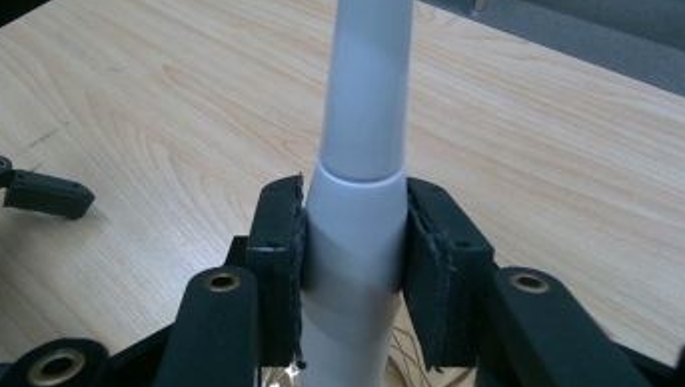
From the camera, pixel 176,4 is more distant than pixel 404,28 by 11.3 inches.
From the camera, pixel 112,78 is more distant than pixel 252,360 by 10.0 inches.
From the camera, pixel 62,190 is more distant than pixel 396,252 by 5.2 inches.
The estimated distance from pixel 176,4 to pixel 424,210 is 14.1 inches.
From pixel 396,252 to pixel 112,78 it is 11.8 inches.
